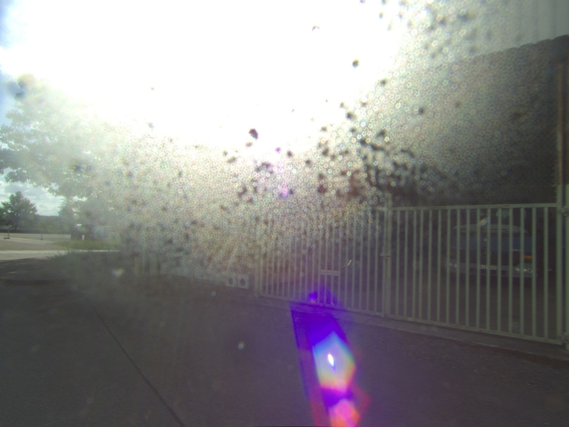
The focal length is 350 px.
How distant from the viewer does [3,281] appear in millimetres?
9188

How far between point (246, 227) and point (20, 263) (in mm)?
9073

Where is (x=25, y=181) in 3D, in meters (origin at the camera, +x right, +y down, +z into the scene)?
(-12.66, -1.49, 17.41)

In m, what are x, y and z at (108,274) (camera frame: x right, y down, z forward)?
(-4.66, 1.57, 9.35)

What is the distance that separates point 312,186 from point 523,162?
9253mm

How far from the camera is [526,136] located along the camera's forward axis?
11597mm

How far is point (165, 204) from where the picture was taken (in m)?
11.3

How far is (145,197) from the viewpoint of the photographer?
10.8 m

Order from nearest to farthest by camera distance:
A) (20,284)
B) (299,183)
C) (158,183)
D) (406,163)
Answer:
(20,284)
(158,183)
(406,163)
(299,183)

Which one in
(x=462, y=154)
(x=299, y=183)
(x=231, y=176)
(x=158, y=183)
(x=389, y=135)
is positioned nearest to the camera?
(x=389, y=135)

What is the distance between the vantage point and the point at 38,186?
1919 cm

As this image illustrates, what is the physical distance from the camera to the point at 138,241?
10405 mm

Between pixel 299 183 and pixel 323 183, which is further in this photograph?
pixel 323 183

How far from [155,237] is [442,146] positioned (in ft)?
35.2

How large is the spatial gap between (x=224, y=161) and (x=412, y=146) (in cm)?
734

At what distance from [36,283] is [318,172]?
43.9ft

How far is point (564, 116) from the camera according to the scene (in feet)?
14.8

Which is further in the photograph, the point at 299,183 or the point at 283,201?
the point at 299,183

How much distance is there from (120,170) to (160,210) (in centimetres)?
779

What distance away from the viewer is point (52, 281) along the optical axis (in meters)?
9.09

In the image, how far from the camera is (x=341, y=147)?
1443cm

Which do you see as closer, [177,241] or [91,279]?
[91,279]

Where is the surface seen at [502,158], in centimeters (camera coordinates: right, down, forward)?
(881, -212, 1392)
